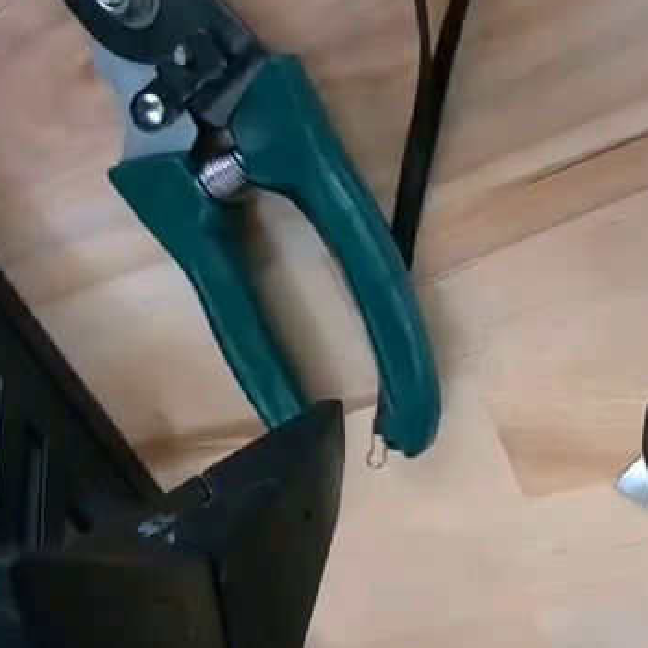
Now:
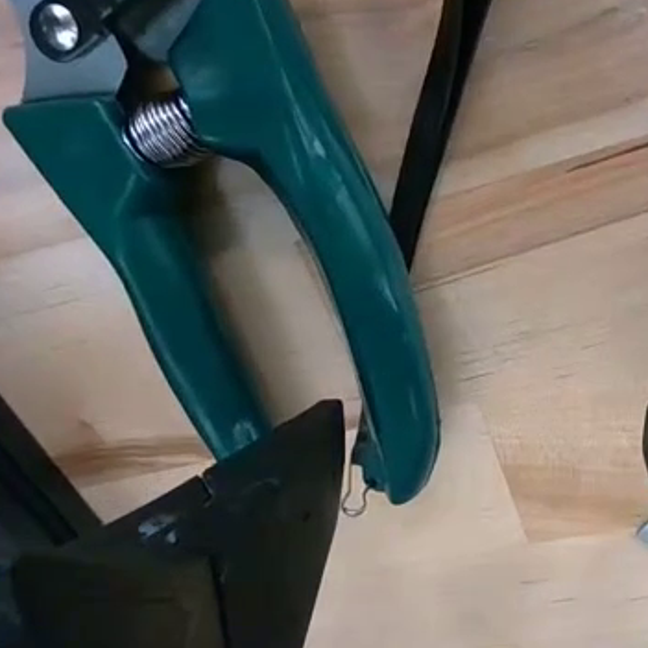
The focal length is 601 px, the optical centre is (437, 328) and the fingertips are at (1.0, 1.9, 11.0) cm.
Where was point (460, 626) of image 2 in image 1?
[471, 578]
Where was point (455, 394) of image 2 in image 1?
[455, 369]
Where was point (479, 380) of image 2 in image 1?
[474, 356]
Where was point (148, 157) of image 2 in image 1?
[214, 195]
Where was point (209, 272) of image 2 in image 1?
[261, 281]
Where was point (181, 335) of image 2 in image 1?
[240, 333]
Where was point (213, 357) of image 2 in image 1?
[265, 346]
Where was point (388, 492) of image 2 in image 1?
[404, 451]
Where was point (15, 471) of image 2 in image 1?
[105, 458]
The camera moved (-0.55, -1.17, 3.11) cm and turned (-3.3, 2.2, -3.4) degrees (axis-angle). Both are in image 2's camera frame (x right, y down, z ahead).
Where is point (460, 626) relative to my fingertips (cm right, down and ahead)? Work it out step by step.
In image 1: (471, 578)
Lens distortion: small
Without the rotation = (471, 578) rotated by (3.3, -2.2, 3.4) degrees = (434, 539)
Parallax in y = 539 - 626 = -87 px
Pixels from centre = 539 - 328 = 211 px
Depth = (focal length * move down - pixels from centre * move ahead) / parallax = (601 * (-1.17) - 211 * 3.11) / (-87) = (-703.17 - 656.21) / (-87) = -1359.38 / (-87) = 15.6 cm
Right of the camera = (x - centre x) * depth / focal length = (460 - 437) * 15.6 / 601 = 0.6 cm
Down from the camera = (y - centre y) * depth / focal length = (626 - 328) * 15.6 / 601 = 7.7 cm
From the fingertips = (right, down, depth) - fingertips = (0.6, 7.7, 15.6) - (1.0, 1.9, 11.0) = (-0.4, 5.8, 4.6) cm
Would the fingertips close on that exact spot? no
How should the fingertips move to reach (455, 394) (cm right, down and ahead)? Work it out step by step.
In image 1: (455, 369)
Lens distortion: small
Without the rotation = (455, 369) rotated by (3.3, -2.2, 3.4) degrees = (430, 335)
Parallax in y = 335 - 394 = -59 px
Pixels from centre = 335 - 328 = 7 px
Depth = (focal length * move down - pixels from centre * move ahead) / parallax = (601 * (-1.17) - 7 * 3.11) / (-59) = (-703.17 - 21.77) / (-59) = -724.94 / (-59) = 12.3 cm
Right of the camera = (x - centre x) * depth / focal length = (455 - 437) * 12.3 / 601 = 0.4 cm
Down from the camera = (y - centre y) * depth / focal length = (394 - 328) * 12.3 / 601 = 1.4 cm
From the fingertips = (right, down, depth) - fingertips = (0.4, 1.4, 12.3) - (1.0, 1.9, 11.0) = (-0.6, -0.5, 1.3) cm
Would the fingertips close on that exact spot? maybe
